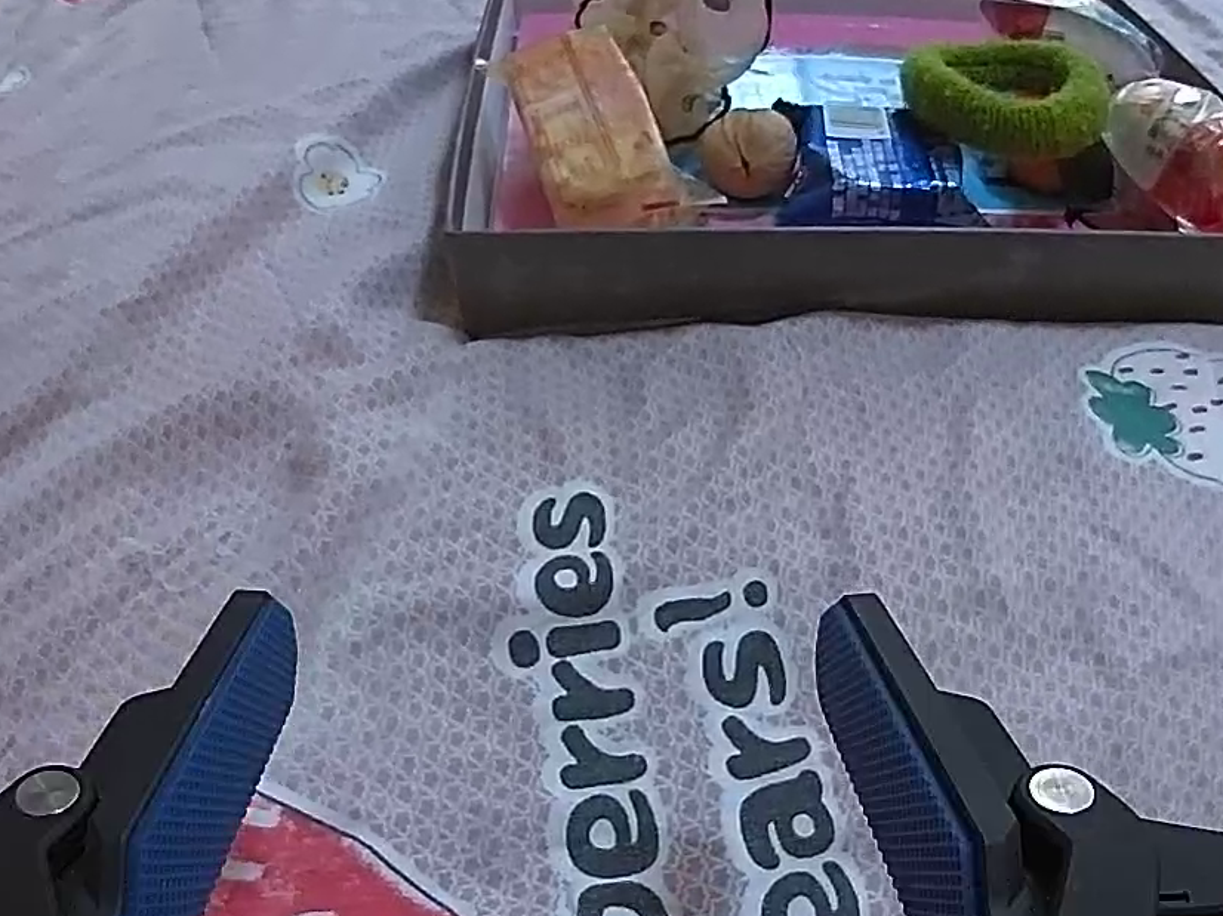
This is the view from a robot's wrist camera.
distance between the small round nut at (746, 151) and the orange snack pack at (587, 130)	5.1 cm
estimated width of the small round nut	3.2 cm
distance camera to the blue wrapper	26.3 cm
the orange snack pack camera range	26.5 cm
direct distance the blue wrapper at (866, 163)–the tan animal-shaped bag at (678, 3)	9.2 cm
